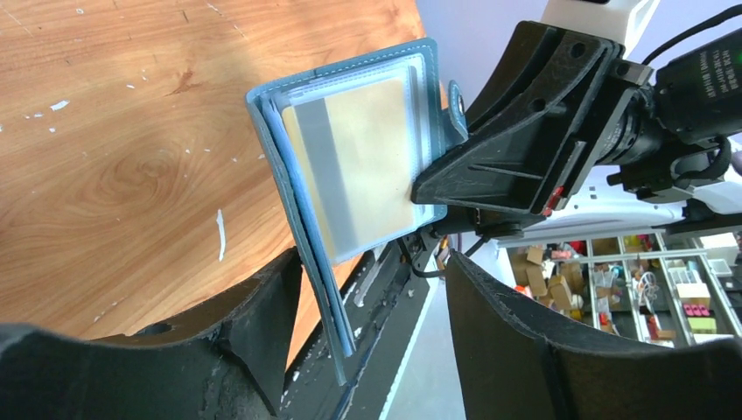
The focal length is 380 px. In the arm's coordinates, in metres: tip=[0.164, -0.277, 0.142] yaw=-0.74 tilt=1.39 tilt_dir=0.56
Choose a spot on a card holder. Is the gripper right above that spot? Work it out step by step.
Card holder: at (351, 122)
Going straight down, the gripper lands at: (183, 287)
Offset right in the image: about -0.010 m, after correcting for the viewing angle (in raw pixels, the point is right of the landing spot)
Offset up in the image: about 0.059 m
Image right, in the arm's axes = (cos(yaw), sin(yaw)) = (cos(-0.74), sin(-0.74)) = (0.738, -0.674)
Image up, in the arm's axes = (-sin(yaw), cos(yaw)) = (0.674, 0.738)
Move = offset right * image right + offset up * image up = -0.010 * (0.738, -0.674) + 0.059 * (0.674, 0.738) = (0.032, 0.050) m
Goal = tip + move = (0.164, -0.277) + (0.032, 0.050) = (0.196, -0.227) m
Distance to move = sqrt(0.032^2 + 0.050^2) = 0.059 m
Lined up (within 0.02 m)? 0.059 >= 0.02, so no
